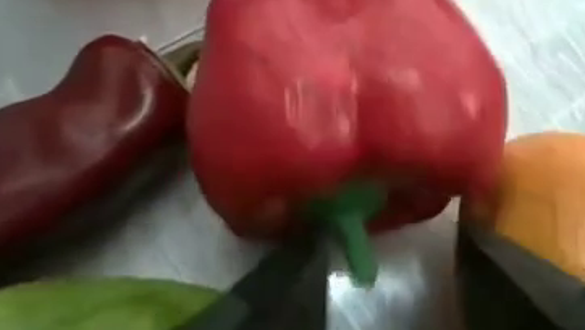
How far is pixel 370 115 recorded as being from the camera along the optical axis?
0.315 feet

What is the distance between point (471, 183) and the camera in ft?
0.343

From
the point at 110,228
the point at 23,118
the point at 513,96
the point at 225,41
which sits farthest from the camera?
the point at 513,96

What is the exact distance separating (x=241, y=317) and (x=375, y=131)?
43 mm

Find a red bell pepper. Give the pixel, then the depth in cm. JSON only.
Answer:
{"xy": [345, 88], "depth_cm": 9.7}

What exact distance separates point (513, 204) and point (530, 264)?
0.115 feet

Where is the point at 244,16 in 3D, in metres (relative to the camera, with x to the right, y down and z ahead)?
(-0.009, -0.029, 0.103)

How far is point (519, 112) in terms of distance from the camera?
0.585ft

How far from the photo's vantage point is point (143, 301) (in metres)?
0.114

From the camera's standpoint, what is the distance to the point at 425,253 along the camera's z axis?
0.514ft

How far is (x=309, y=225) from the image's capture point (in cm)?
10.8

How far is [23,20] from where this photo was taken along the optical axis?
0.588 feet

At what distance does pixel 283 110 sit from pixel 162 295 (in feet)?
0.167

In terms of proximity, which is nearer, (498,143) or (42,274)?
(498,143)

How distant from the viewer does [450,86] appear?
0.098m

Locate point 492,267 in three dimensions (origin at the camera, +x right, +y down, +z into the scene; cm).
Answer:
(3.2, 1.6, 8.2)

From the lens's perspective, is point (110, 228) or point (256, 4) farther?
point (110, 228)

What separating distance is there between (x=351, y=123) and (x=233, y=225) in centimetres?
3.4
